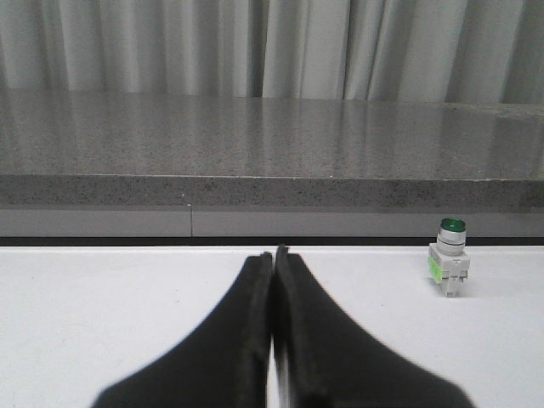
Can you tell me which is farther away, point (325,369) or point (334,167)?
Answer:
It's point (334,167).
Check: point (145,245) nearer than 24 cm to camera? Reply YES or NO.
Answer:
NO
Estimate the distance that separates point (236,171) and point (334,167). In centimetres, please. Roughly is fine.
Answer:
About 13 cm apart.
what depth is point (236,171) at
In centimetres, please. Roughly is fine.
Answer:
Its depth is about 53 cm.
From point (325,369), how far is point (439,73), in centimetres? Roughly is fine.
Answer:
Estimated: 124 cm.
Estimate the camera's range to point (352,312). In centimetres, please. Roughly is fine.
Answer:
About 42 cm from the camera.
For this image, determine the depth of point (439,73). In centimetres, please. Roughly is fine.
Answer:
About 116 cm.
